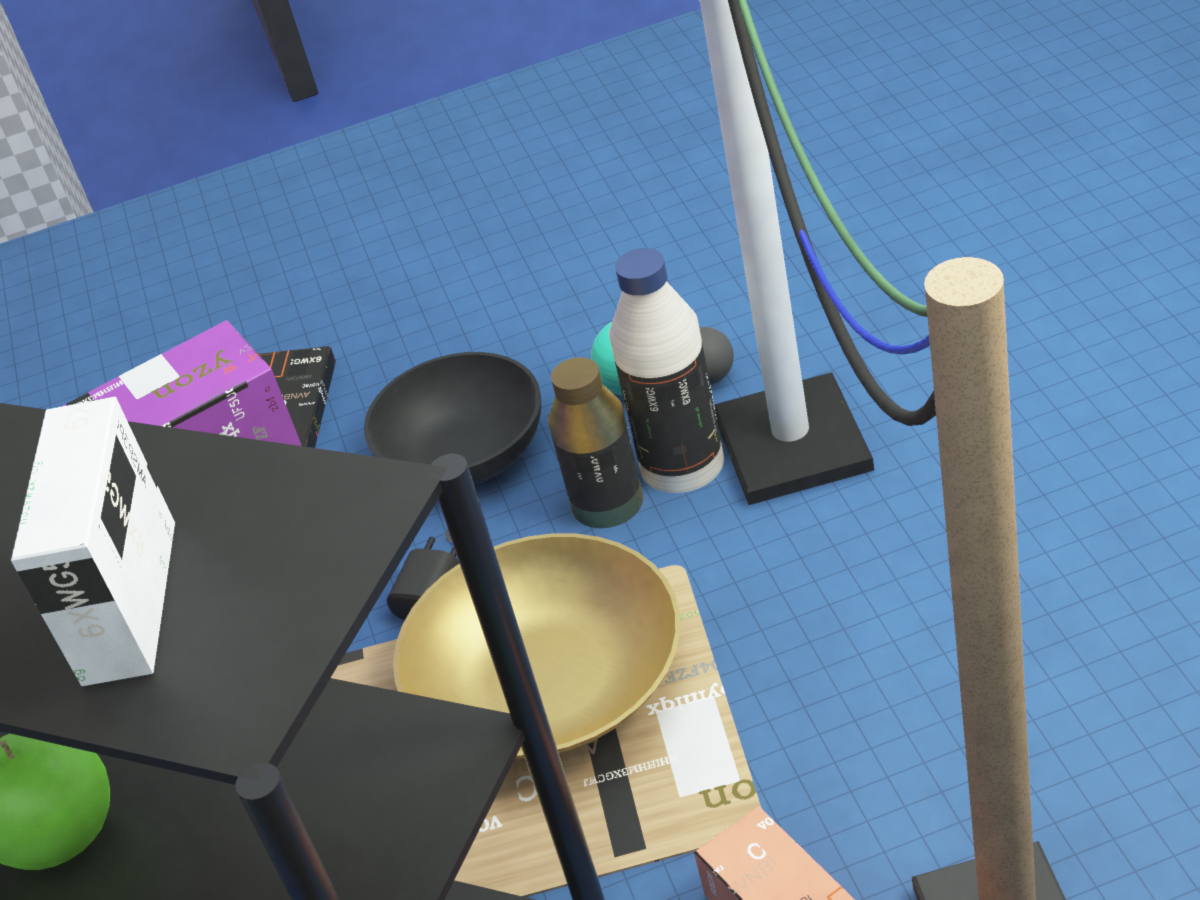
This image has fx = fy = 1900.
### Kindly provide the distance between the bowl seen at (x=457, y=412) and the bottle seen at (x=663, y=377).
Around 209 mm

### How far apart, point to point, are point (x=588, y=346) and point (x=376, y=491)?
Around 592 mm

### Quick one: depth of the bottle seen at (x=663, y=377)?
Around 1169 mm

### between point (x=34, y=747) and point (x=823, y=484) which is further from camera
Point (x=823, y=484)

